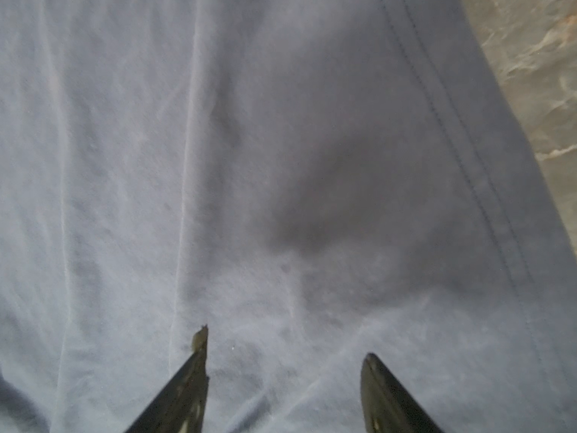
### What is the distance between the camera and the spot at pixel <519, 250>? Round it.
0.11 meters

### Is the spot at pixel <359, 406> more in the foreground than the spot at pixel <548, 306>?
No

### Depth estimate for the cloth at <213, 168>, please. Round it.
0.13 meters

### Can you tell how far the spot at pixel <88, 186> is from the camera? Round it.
0.15 meters

